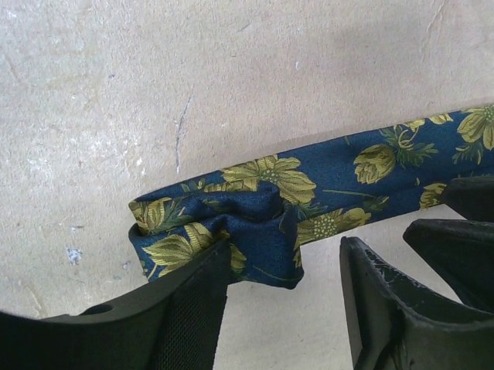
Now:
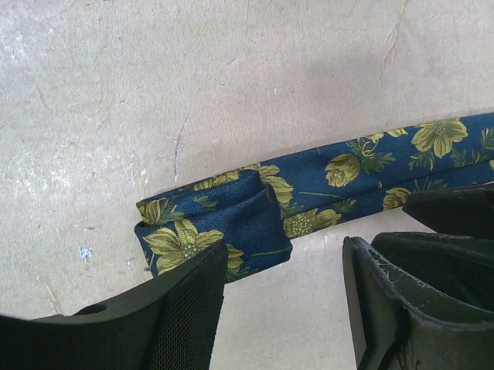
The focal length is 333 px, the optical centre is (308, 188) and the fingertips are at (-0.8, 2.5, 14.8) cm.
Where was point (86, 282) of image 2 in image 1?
[76, 287]
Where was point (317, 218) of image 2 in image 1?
[343, 218]
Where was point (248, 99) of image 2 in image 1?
[264, 74]
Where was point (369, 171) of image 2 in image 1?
[405, 165]
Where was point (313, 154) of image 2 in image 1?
[340, 145]
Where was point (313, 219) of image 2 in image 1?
[338, 219]
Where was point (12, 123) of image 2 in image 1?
out of view
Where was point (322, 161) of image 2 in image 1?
[351, 153]
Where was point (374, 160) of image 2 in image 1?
[412, 152]
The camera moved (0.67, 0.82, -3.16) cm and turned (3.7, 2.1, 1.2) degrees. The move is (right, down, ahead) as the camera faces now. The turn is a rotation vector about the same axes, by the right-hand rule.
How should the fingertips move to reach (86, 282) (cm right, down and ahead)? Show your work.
In image 1: (76, 287)
Lens distortion: small
With the camera's turn undone = (76, 287) rotated by (-3.7, -2.1, -1.2) degrees = (54, 319)
Parallax in y = 319 - 282 = 37 px
Pixels from centre = 319 - 188 = 131 px
Depth = (focal length × move down - pixels from centre × move ahead) / parallax = (333 × 0.82 - 131 × (-3.16)) / 37 = (273.06 - (-413.96)) / 37 = 687.02 / 37 = 18.6 cm
Right of the camera ≈ -12.6 cm
Down from the camera ≈ 5.3 cm
From the fingertips = (right, down, depth) - fingertips = (-12.6, 5.3, 18.6) - (-0.8, 2.5, 14.8) = (-11.8, 2.8, 3.8) cm
Would the fingertips close on that exact spot? no
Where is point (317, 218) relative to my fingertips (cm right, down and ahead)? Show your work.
In image 1: (343, 218)
Lens distortion: small
With the camera's turn undone = (343, 218) rotated by (-3.7, -2.1, -1.2) degrees = (332, 239)
Parallax in y = 239 - 218 = 21 px
Pixels from centre = 239 - 188 = 51 px
Depth = (focal length × move down - pixels from centre × move ahead) / parallax = (333 × 0.82 - 51 × (-3.16)) / 21 = (273.06 - (-161.16)) / 21 = 434.22 / 21 = 20.7 cm
Right of the camera = (x - centre x) × depth / focal length = (317 - 308) × 20.7 / 333 = 0.6 cm
Down from the camera = (y - centre y) × depth / focal length = (218 - 188) × 20.7 / 333 = 1.9 cm
From the fingertips = (right, down, depth) - fingertips = (0.6, 1.9, 20.7) - (-0.8, 2.5, 14.8) = (1.4, -0.6, 5.9) cm
Would the fingertips close on that exact spot? no
